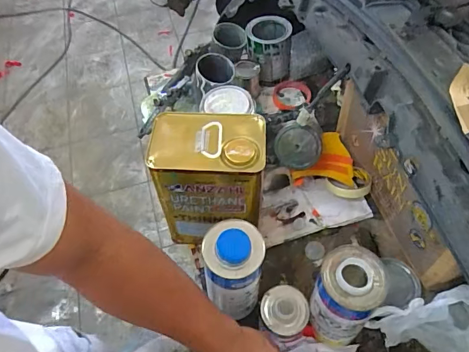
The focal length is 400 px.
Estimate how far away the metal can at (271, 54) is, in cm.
97.8
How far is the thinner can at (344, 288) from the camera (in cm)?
56.9
